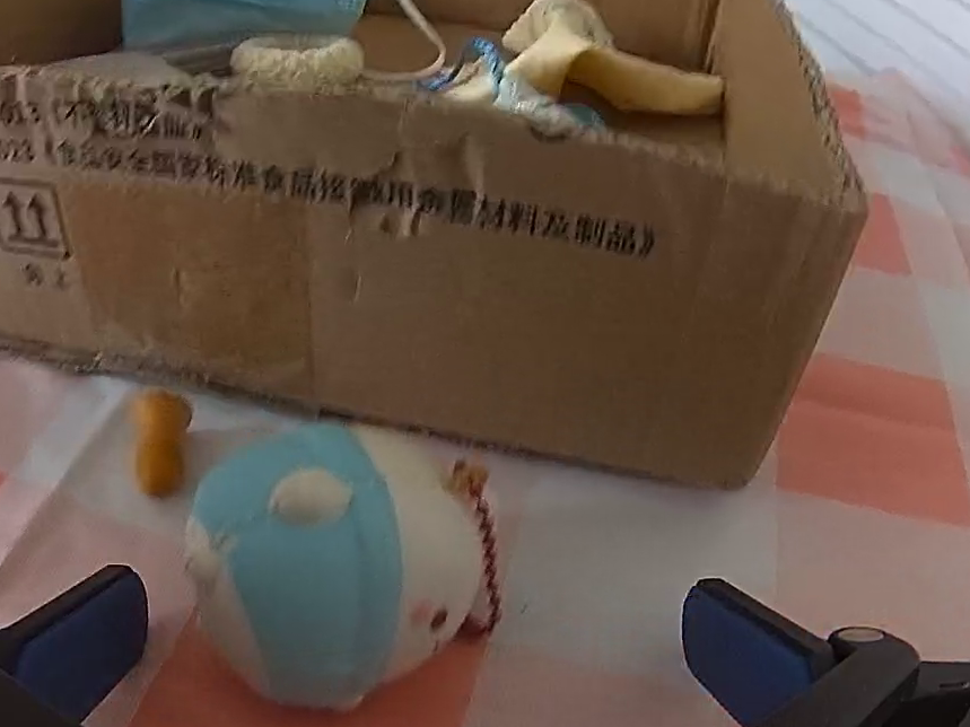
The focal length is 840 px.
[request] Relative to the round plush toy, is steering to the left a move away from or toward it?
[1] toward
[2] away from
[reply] 1
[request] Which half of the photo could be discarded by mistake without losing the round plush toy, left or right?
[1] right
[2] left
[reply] 1
